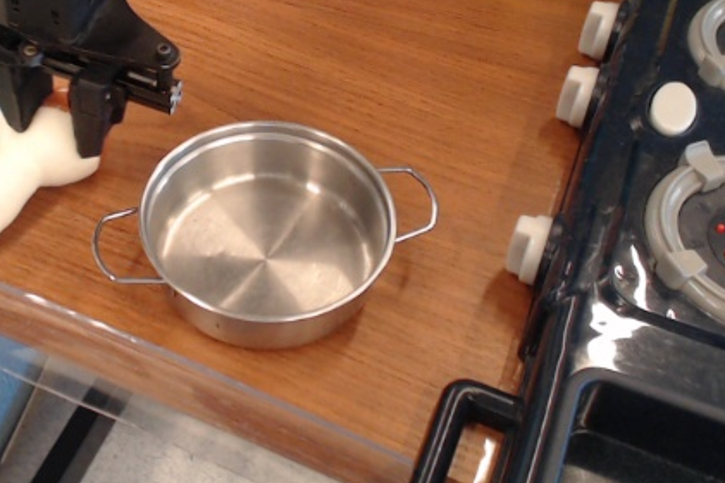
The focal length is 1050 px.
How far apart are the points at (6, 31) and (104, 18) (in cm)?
4.0
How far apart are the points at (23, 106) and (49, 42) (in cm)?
5.2
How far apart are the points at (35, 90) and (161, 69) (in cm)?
7.7
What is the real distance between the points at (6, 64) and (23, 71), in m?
0.016
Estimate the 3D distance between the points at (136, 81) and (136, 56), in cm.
1.8
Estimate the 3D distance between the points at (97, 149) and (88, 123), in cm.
1.6
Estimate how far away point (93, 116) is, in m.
0.406
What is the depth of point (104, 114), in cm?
40.3
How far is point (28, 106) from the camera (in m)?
0.434
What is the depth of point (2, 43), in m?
0.405
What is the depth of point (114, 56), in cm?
38.4
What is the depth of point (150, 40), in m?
0.389
